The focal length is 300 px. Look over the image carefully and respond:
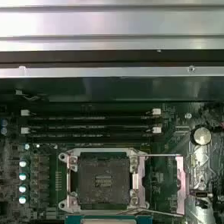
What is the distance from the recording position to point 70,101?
1.157ft

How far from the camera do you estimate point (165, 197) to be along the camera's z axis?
1.125 ft

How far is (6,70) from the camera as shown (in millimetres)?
203

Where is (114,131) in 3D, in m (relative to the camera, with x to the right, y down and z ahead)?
(0.002, 0.023, 0.348)

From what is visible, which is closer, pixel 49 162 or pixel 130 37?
pixel 49 162

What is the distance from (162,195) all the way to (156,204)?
0.041ft

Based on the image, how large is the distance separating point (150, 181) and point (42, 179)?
0.406ft

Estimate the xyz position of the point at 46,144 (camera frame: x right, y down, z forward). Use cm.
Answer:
(-7.6, 3.8, 34.4)

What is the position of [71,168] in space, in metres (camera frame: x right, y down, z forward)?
(-0.046, 0.065, 0.339)

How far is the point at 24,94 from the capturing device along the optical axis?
318 millimetres

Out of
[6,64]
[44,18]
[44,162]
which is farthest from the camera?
[44,18]

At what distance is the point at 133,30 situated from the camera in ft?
1.28

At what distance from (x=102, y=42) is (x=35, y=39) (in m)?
0.09

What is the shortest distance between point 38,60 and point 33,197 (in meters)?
0.19

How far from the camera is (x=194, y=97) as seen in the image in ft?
1.12

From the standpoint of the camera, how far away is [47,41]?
38.2cm

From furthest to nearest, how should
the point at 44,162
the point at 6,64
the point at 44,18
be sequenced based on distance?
the point at 44,18 → the point at 44,162 → the point at 6,64

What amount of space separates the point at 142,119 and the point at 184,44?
11.4cm

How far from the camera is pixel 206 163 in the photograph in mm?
351

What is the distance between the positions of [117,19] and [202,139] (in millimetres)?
181

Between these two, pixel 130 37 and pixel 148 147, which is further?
pixel 130 37

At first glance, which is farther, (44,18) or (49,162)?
(44,18)

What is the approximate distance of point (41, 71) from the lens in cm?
20.4
